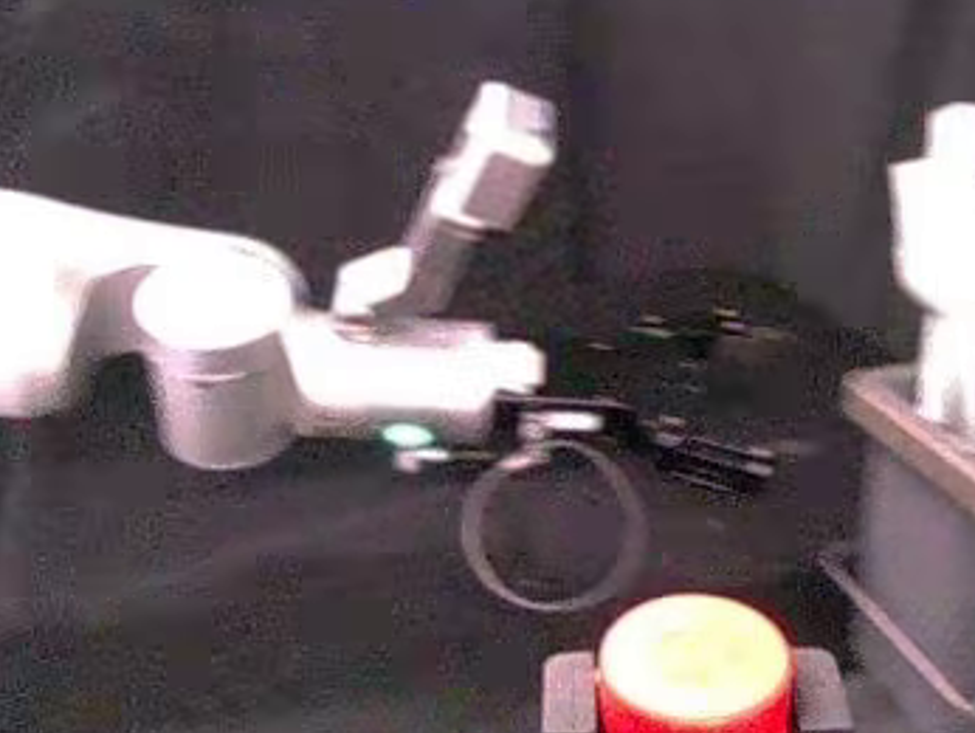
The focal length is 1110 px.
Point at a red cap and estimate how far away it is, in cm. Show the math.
Pixel: (694, 669)
Opposite edges: (598, 718), (790, 718)
Size in pixels = 790 - 598 = 192 px
True size ≈ 2.6 cm
Depth = focal length * true size / size in pixels = 1110 * 2.6 / 192 = 15.0 cm
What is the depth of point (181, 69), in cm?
81.1
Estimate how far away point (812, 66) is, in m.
0.941
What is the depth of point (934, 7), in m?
0.938
